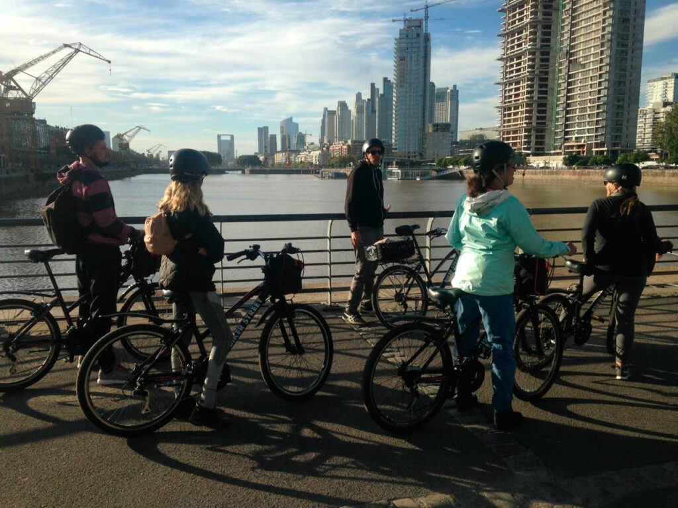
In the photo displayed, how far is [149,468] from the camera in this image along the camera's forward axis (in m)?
2.99

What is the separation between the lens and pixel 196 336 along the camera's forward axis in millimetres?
3496

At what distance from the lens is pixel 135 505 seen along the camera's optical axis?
2.66 metres

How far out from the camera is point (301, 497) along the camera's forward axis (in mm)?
2746

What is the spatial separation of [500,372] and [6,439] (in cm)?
295

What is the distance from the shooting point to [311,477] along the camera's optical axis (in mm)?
2920

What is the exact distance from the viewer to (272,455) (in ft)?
10.3

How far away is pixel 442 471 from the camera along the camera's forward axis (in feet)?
9.77

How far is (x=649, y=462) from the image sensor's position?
3074mm

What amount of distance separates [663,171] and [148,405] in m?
82.3

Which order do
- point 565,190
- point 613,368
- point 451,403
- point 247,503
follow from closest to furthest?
point 247,503
point 451,403
point 613,368
point 565,190

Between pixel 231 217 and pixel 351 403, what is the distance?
9.65ft

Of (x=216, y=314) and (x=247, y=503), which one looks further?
(x=216, y=314)

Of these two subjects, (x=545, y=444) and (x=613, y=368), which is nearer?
(x=545, y=444)

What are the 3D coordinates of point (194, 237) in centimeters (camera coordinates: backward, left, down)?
(-329, 85, -10)

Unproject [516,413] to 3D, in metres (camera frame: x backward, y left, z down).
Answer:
(-3.51, -1.11, 1.00)

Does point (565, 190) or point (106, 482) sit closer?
point (106, 482)

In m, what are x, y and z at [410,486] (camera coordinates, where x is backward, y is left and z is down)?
(-2.83, -0.36, 1.18)

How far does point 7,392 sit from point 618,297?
459 centimetres

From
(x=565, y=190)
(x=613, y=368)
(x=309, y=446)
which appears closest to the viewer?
(x=309, y=446)

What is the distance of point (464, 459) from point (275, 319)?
1.48 m

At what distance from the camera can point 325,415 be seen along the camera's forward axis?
12.0ft

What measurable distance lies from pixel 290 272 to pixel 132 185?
265 feet
